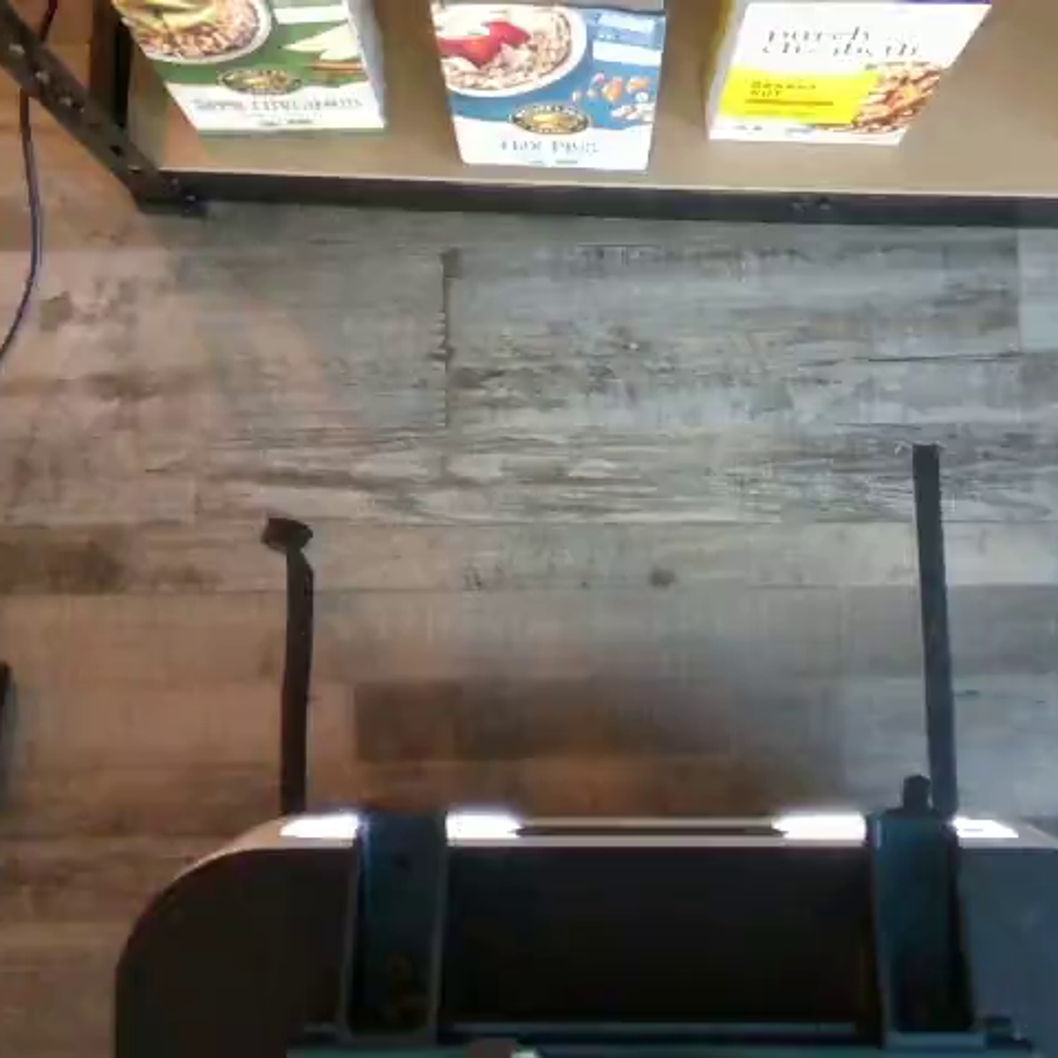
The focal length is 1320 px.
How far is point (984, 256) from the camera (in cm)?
98.8
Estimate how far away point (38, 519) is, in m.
0.96
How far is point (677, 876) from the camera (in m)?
0.63
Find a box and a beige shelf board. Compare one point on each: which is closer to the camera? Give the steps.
Box: pixel (552, 82), depth ≈ 77.9 cm
Beige shelf board: pixel (1003, 133), depth ≈ 91.6 cm
Depths: 77.9 < 91.6
Closer: box
